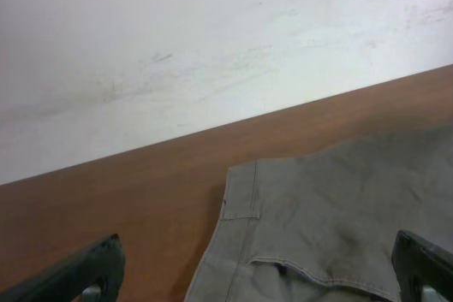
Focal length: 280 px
the cloth located at (437, 181) offset from gripper (L/R) (cm; positive means right) ... +22.5
the cloth located at (437, 181) forward separation from the gripper tips along the tool axis (cm) ... 22.6
